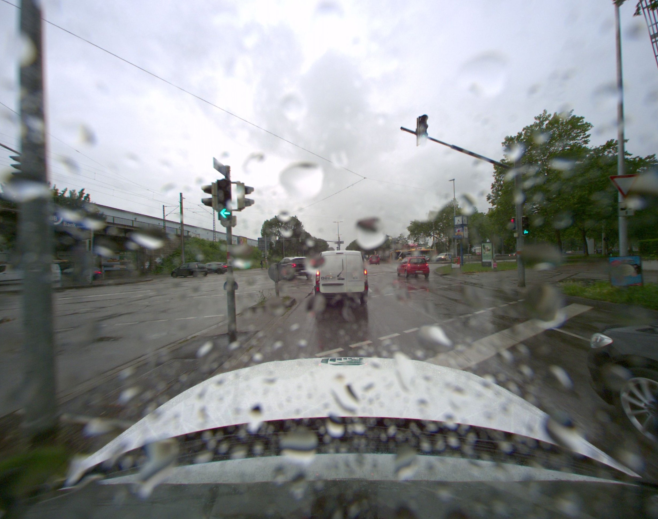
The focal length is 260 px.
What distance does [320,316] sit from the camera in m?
7.78

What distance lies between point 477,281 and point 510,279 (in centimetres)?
179

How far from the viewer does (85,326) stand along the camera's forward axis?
679 centimetres

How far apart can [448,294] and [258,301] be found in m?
6.94

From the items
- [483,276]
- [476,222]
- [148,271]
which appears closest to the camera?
[483,276]

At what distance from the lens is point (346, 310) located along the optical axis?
798 cm

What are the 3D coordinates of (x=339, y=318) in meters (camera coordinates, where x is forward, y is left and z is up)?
(7.74, -0.31, -1.73)

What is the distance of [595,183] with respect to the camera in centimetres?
2572

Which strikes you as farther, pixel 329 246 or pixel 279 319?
pixel 329 246

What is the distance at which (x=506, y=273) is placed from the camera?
1666cm

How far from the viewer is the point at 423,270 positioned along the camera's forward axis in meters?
17.3

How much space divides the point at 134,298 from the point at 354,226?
1095 centimetres

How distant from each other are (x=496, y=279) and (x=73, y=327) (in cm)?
1764

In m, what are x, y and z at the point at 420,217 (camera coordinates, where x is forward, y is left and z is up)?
(72.45, -26.09, 11.74)

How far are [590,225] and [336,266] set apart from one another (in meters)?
53.3

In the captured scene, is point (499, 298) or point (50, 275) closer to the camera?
point (50, 275)

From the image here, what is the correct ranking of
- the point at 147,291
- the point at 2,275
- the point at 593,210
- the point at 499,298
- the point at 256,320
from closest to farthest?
the point at 256,320, the point at 499,298, the point at 147,291, the point at 2,275, the point at 593,210

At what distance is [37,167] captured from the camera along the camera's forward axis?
2163 millimetres

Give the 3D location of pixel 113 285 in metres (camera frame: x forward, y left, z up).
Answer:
(19.74, 15.79, -1.86)

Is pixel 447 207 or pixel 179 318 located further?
pixel 447 207

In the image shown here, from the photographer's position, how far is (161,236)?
4067cm

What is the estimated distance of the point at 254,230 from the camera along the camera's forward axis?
577cm

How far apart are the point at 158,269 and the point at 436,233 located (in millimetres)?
66100
